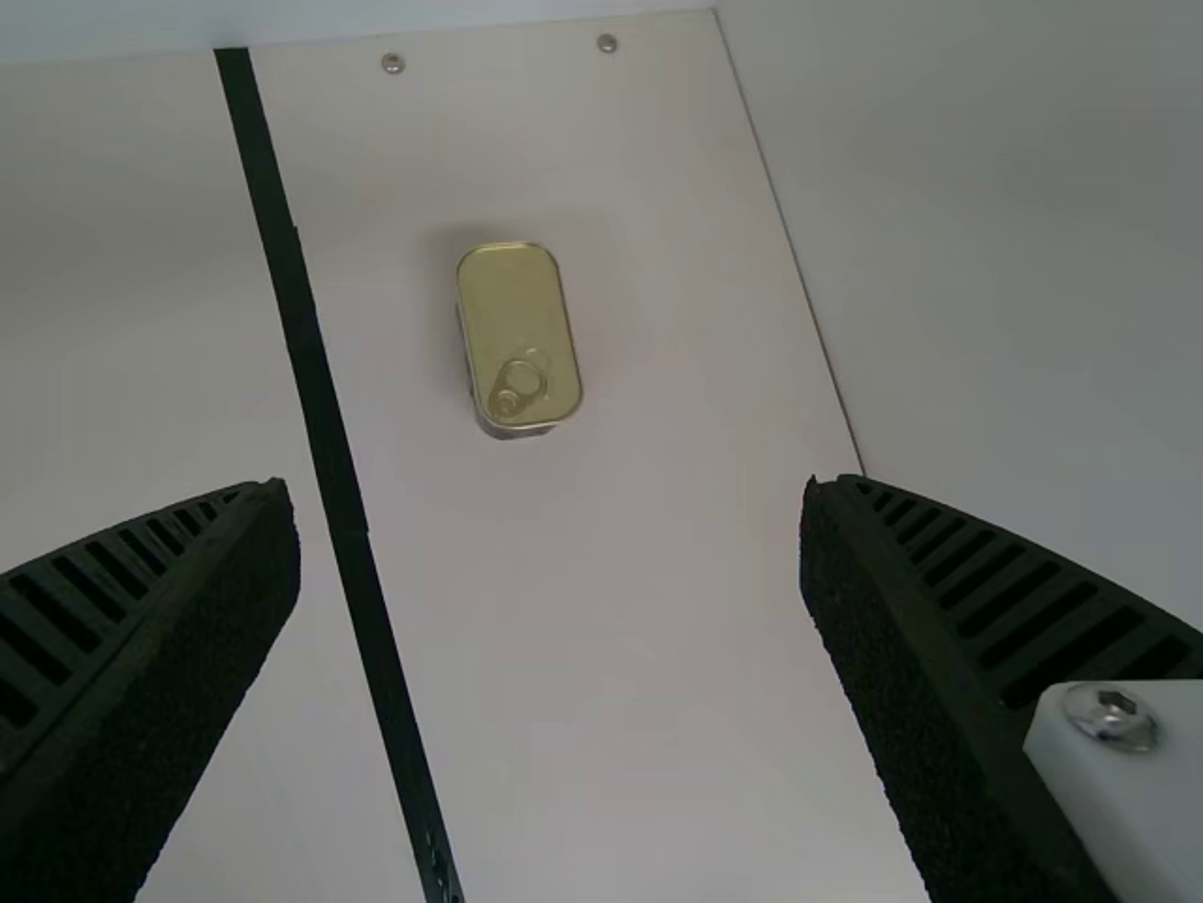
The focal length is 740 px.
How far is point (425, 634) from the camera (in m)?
0.39
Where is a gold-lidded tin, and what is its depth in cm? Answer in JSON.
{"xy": [523, 371], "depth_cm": 38.5}
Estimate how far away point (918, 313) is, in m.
0.40
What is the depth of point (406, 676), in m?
0.39
